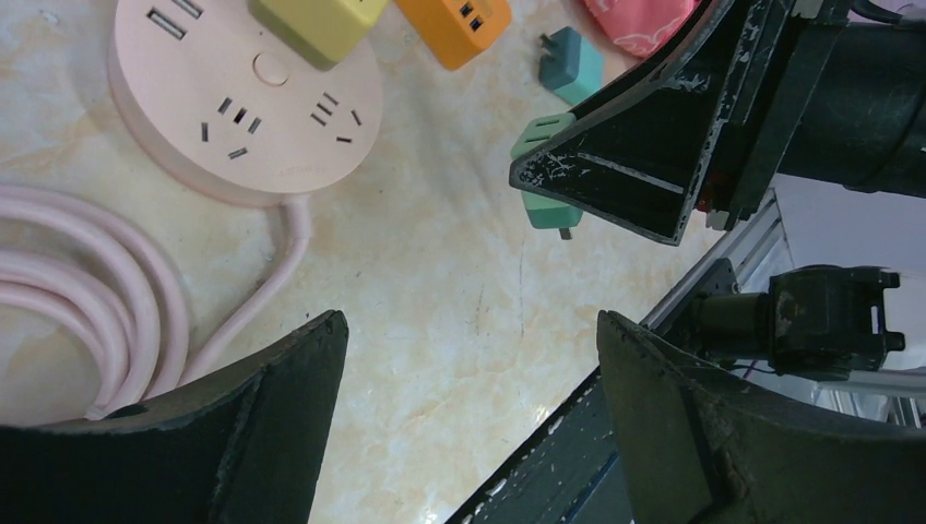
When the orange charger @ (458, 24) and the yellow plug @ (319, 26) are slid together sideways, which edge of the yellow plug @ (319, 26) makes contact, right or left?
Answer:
Right
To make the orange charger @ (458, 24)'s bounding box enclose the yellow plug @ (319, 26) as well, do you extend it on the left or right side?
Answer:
Left
